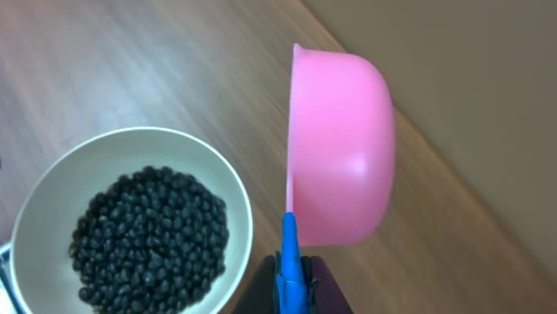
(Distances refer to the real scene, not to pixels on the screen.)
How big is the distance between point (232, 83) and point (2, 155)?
252mm

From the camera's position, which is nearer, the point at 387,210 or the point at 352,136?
the point at 352,136

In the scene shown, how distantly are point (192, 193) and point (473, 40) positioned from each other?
312mm

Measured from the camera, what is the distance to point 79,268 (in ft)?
1.023

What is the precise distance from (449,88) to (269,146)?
215 mm

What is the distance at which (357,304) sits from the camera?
0.381m

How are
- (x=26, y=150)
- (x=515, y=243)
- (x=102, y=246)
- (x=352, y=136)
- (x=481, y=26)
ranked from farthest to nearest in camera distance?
(x=515, y=243) > (x=26, y=150) > (x=481, y=26) > (x=102, y=246) > (x=352, y=136)

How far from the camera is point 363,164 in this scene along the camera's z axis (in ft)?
0.399

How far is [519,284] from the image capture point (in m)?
0.413

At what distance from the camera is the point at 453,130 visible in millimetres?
434

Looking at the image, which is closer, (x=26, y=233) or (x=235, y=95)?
(x=26, y=233)

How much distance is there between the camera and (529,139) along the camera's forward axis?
14.20 inches

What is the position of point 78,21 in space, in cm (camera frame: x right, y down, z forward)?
(-25.0, -17.0, 46.3)

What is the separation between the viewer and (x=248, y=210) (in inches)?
11.68

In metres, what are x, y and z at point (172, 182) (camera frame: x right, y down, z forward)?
(-0.096, 0.023, 0.346)

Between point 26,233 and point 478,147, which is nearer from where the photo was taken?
point 26,233

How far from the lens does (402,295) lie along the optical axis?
0.391 metres

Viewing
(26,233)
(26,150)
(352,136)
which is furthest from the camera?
(26,150)

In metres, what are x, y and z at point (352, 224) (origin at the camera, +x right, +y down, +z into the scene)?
(0.026, 0.023, 0.128)

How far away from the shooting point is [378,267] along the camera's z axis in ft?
1.307

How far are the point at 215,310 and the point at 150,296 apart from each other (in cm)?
7.1

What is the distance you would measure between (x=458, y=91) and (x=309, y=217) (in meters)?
0.347

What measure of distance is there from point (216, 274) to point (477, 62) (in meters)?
0.326
